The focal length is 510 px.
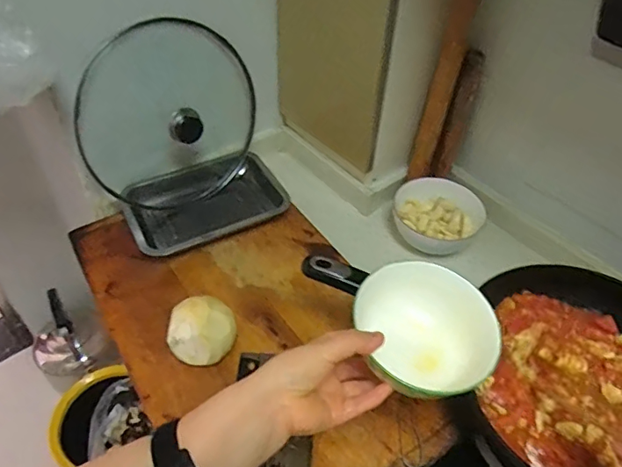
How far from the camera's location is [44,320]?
1.598m

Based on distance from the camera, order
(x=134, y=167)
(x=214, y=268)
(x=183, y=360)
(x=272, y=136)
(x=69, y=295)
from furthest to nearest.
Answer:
(x=69, y=295), (x=272, y=136), (x=134, y=167), (x=214, y=268), (x=183, y=360)

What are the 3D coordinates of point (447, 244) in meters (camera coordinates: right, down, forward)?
(0.236, 0.019, 0.876)

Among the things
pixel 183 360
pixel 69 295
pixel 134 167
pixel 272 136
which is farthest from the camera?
pixel 69 295

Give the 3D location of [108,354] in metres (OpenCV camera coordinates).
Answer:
(-0.610, 0.364, 1.528)

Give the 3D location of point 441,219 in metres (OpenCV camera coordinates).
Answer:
(0.229, -0.025, 0.892)

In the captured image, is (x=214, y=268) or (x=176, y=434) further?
(x=214, y=268)

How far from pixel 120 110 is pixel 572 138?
80.1 cm

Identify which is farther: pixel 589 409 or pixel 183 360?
pixel 183 360

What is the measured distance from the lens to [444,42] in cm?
78.6

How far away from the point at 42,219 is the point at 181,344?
83.1 centimetres

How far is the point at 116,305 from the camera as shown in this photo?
769 millimetres

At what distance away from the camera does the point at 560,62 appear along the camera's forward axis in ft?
2.887

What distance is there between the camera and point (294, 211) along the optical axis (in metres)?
0.884

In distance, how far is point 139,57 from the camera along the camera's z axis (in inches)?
31.32

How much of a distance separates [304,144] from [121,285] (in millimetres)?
450

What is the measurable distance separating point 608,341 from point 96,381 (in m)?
1.179

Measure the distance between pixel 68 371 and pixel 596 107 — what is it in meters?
1.564

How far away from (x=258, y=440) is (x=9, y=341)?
1745 mm

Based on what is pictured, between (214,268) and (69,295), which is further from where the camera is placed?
(69,295)

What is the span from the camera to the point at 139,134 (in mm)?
902

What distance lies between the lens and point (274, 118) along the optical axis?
3.534 ft

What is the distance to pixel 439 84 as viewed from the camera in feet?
2.719
